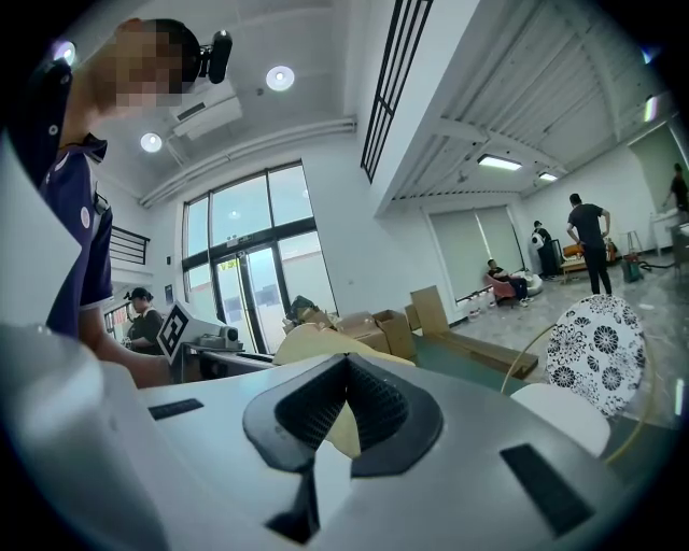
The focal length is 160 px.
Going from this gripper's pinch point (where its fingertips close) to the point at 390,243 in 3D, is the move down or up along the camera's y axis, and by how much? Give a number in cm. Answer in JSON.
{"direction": "up", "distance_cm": 67.4}

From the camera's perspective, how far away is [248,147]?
2.877m

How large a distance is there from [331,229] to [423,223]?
1.997 metres

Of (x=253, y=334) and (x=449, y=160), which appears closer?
(x=449, y=160)

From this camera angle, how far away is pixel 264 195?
336.0cm

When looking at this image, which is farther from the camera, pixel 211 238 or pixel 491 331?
pixel 211 238

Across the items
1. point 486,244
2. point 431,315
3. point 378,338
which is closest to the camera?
point 378,338

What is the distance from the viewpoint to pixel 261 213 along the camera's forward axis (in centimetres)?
329.7

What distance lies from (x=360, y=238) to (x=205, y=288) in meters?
3.648

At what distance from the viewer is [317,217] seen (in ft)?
10.460

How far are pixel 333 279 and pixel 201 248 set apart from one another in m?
3.277

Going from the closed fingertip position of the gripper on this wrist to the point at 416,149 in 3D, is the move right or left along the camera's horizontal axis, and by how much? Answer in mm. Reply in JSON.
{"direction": "right", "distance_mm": 814}

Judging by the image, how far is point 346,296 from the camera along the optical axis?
3052 mm

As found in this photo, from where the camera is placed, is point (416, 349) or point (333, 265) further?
point (333, 265)

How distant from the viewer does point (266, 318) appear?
3074 millimetres

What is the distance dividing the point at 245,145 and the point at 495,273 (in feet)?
21.274

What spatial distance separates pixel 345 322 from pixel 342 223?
6.286ft

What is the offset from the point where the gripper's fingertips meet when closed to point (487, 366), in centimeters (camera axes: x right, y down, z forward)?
(140.4, 85.5, 107.5)

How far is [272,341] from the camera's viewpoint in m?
3.016

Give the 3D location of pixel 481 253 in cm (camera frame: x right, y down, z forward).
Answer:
(343.8, -54.3, 341.0)

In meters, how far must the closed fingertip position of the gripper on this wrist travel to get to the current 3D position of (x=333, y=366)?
0.015

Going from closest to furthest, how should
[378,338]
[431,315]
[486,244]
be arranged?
[378,338]
[431,315]
[486,244]

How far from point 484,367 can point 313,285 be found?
9.685 ft

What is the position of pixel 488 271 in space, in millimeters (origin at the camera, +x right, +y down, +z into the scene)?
(3573, -78, 3330)

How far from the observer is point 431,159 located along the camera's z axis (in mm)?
2052

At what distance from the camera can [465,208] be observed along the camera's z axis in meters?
3.461

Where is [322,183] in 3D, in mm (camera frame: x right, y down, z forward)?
(-509, -1992, 3261)
